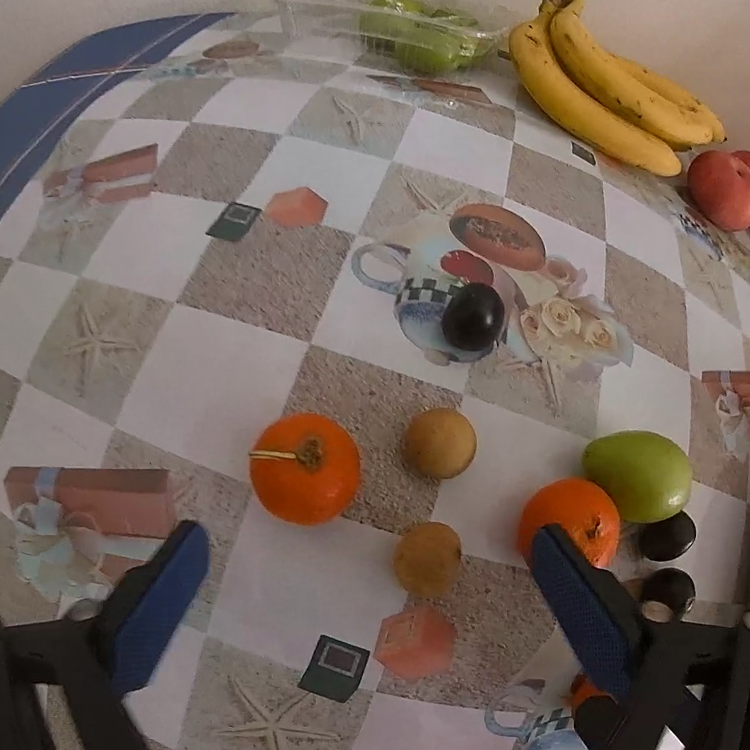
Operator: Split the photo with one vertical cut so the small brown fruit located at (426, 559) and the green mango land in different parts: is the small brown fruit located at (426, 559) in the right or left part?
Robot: left
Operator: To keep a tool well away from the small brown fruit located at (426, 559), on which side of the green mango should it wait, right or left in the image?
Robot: right
